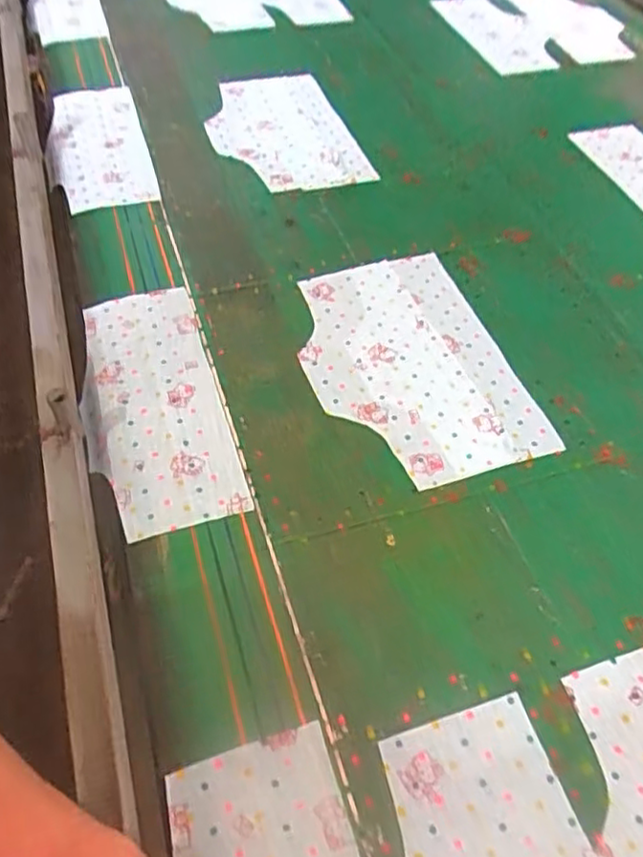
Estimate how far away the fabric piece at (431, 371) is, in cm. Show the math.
Endpoints: (334, 272), (473, 477)
Real size ≈ 27.7 cm
Size in the image = √((473 − 334)² + (477 − 272)²) = 248 px
Focal length ≈ 660 px
Distance = focal length × real size ÷ size in the image = 660 × 27.7 ÷ 248 = 73.7 cm
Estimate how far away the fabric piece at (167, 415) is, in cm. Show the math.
Endpoints: (114, 298), (184, 528)
Real size ≈ 25.1 cm
Size in the image = √((184 − 114)² + (528 − 298)²) = 240 px
Distance = focal length × real size ÷ size in the image = 660 × 25.1 ÷ 240 = 69.0 cm
